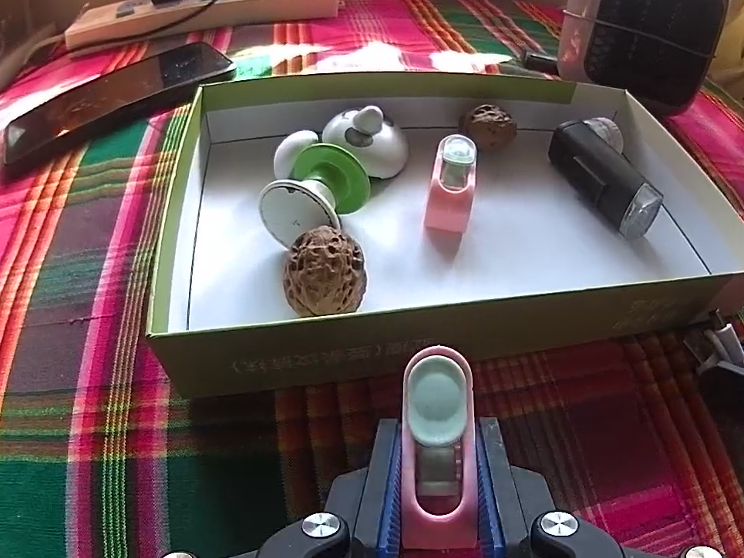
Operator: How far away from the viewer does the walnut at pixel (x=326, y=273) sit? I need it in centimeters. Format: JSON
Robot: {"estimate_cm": 14.0}
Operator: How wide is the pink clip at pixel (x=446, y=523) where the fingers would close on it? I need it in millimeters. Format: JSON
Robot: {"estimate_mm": 17}
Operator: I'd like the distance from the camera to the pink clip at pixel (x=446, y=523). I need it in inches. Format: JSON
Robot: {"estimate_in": 3.9}
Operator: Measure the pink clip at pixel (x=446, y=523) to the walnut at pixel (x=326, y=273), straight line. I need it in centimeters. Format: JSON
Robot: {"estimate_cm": 8.0}
